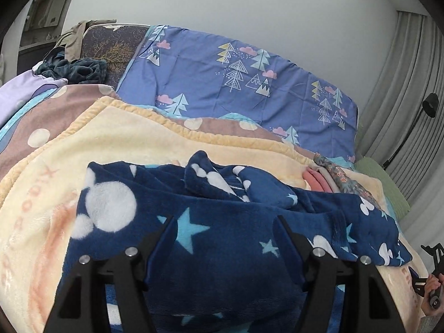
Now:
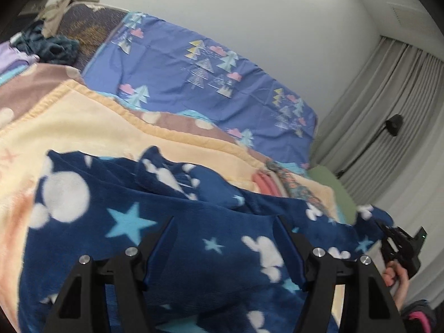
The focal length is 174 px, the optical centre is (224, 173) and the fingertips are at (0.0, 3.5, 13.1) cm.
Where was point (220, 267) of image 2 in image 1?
[276, 271]
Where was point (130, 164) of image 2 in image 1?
[177, 170]
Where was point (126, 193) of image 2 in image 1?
[176, 199]
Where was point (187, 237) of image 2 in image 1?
[241, 241]
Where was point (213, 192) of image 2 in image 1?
[266, 193]
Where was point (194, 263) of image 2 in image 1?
[250, 268]
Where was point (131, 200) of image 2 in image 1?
[182, 206]
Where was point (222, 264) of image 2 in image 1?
[278, 267]
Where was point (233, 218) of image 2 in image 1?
[288, 218]
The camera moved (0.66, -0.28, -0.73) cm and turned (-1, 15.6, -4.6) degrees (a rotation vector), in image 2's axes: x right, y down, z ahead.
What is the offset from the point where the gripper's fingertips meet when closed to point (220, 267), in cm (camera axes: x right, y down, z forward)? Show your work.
In image 1: (276, 271)
Lens distortion: too large to triangulate
Estimated depth ≈ 15.4 cm
Right of the camera ≈ -0.4 cm
Down from the camera ≈ 9.4 cm
From the fingertips = (right, down, depth) - fingertips = (-0.4, 9.4, 15.4) - (0.0, 3.5, 13.1) = (-0.4, 5.9, 2.3) cm
Between the fingers? no
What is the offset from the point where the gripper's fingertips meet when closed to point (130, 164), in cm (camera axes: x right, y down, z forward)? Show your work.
In image 1: (177, 170)
Lens distortion: too large to triangulate
Estimated depth ≈ 22.4 cm
Right of the camera ≈ -13.6 cm
Down from the camera ≈ -1.2 cm
From the fingertips = (right, down, depth) - fingertips = (-13.6, -1.2, 22.4) - (0.0, 3.5, 13.1) = (-13.6, -4.7, 9.3) cm
Between the fingers? no
